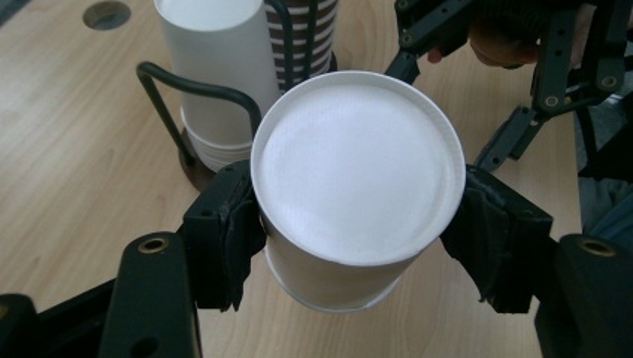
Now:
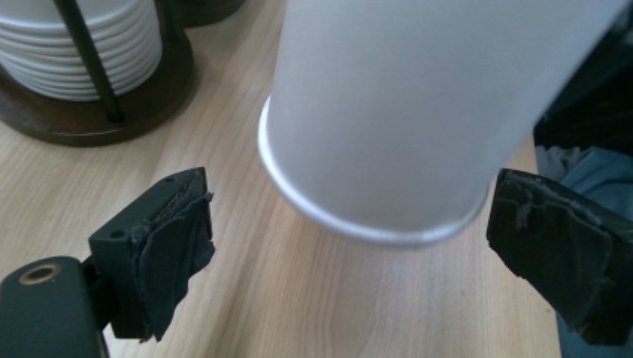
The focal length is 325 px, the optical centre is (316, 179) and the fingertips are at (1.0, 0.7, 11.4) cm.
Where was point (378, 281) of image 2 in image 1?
[438, 297]
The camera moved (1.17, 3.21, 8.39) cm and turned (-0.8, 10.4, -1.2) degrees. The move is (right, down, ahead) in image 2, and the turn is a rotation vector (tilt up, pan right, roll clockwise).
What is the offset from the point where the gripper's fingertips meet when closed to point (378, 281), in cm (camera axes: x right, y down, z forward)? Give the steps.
Match in image 1: (438, 297)
Lens distortion: small
Corrected for the turn = (438, 297) rotated by (0.8, -10.4, 1.2) degrees = (372, 288)
Parallax in y = 288 - 281 = 7 px, too small to triangulate
Estimated depth ≈ 17.6 cm
Right of the camera = (x - centre x) × depth / focal length = (378 - 316) × 17.6 / 325 = 3.4 cm
Down from the camera = (y - centre y) × depth / focal length = (281 - 179) × 17.6 / 325 = 5.5 cm
From the fingertips = (right, down, depth) - fingertips = (3.4, 5.5, 17.6) - (1.0, 0.7, 11.4) = (2.4, 4.8, 6.2) cm
If I closed now, would that point be between the fingertips? no
